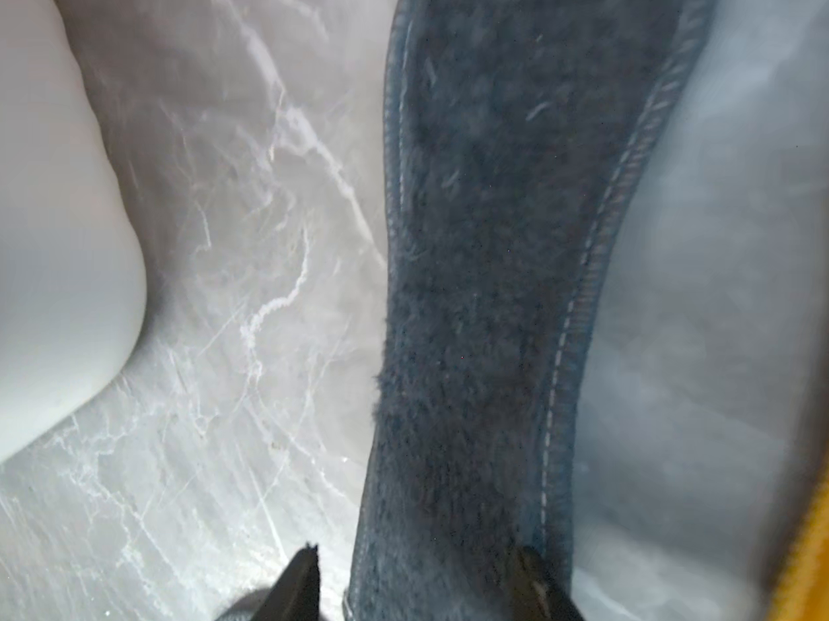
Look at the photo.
Approach-axis distance from fingertips to the dark grey felt insole at x=550, y=33, please.
A) 7.9 centimeters
B) 5.1 centimeters
A
Which way, and how far, should the hand shift sideways to be centered on the dark grey felt insole at x=550, y=33?
A) 3.6 centimeters to the left
B) 3.6 centimeters to the right
B
Looking at the wrist feed, should the fingers be moved up or down to point at the dark grey felt insole at x=550, y=33?
A) up
B) down
A
